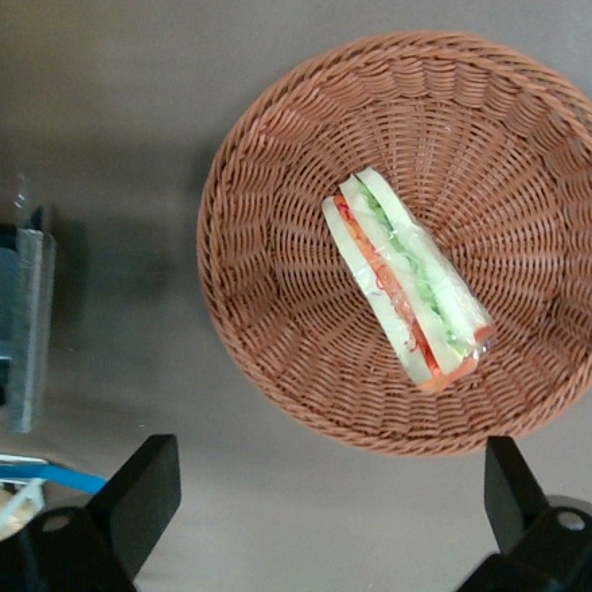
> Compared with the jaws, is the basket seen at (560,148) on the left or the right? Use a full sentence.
With the gripper as reference, the basket seen at (560,148) sits to the right.
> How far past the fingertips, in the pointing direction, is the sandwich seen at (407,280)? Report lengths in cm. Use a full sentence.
Counting only the direction the gripper points, the sandwich seen at (407,280) is ahead of the jaw tips by 15.1 cm.
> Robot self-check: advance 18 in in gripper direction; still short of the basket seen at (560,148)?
No
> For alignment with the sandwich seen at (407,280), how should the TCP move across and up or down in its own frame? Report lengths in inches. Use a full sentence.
The in-plane displacement from the gripper axis to the sandwich seen at (407,280) amounts to 1.3 in to the right and 1.0 in up.
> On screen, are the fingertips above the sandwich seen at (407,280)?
No.
